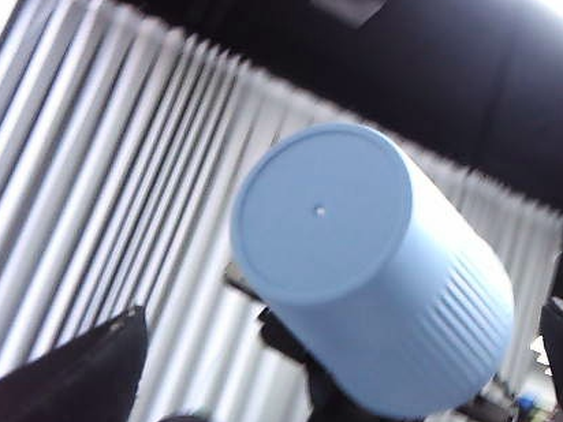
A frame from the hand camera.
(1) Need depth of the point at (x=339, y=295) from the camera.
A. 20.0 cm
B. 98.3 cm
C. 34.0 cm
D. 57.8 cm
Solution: A
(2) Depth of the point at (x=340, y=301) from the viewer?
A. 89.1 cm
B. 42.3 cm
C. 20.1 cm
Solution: C
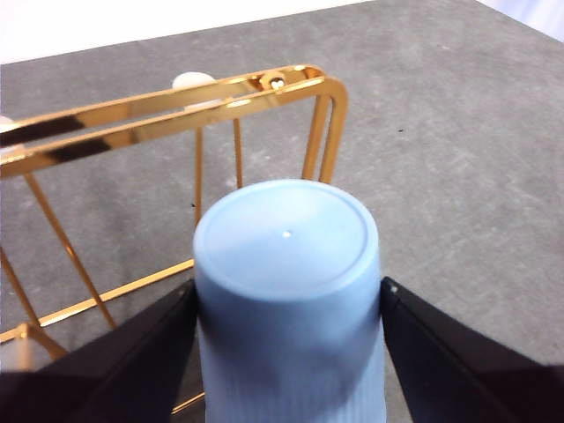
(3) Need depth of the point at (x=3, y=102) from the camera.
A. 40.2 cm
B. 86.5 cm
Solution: A
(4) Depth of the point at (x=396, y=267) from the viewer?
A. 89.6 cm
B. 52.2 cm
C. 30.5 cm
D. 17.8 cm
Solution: C
